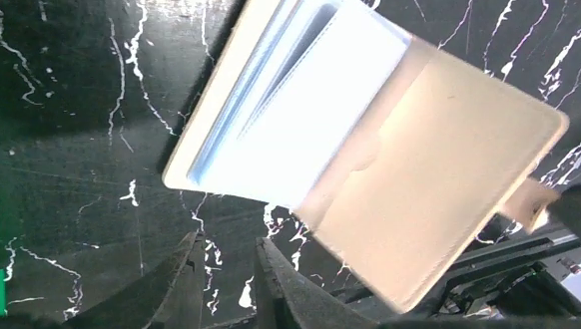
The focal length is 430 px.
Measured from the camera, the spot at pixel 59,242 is 190 mm away.
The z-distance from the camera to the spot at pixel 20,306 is 203 mm.
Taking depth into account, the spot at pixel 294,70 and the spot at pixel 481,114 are 75 mm apart.
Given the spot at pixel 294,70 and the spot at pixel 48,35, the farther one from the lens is the spot at pixel 294,70.
